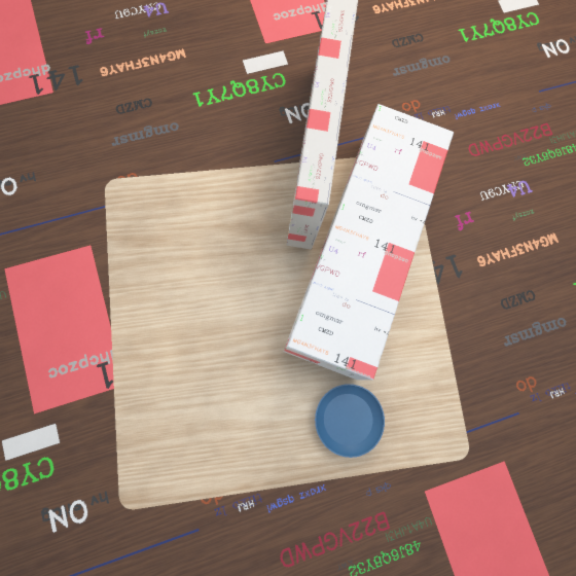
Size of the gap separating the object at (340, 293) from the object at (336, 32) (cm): 0.8
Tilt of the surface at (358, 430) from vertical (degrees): 90
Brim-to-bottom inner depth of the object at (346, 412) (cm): 0.7
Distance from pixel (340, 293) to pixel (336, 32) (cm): 18.8
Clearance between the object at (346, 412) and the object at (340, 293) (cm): 0.4
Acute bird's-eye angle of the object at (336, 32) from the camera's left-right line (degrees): 81
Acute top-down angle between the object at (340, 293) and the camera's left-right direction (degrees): 69
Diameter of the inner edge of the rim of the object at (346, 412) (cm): 5.4
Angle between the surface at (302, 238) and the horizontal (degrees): 90
